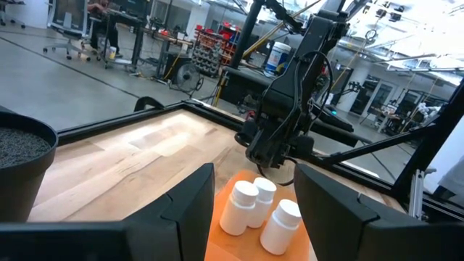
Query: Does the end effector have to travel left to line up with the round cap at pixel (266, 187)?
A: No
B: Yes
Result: A
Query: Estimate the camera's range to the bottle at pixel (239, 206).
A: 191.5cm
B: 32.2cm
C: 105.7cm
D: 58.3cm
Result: B
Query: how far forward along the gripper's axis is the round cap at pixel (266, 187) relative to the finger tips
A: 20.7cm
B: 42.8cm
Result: A
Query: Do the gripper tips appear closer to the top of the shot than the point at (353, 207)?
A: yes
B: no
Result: A
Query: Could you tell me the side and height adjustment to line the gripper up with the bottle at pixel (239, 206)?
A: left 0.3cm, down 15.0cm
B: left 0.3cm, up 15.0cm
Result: A
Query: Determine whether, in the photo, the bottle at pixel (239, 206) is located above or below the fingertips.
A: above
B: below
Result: B
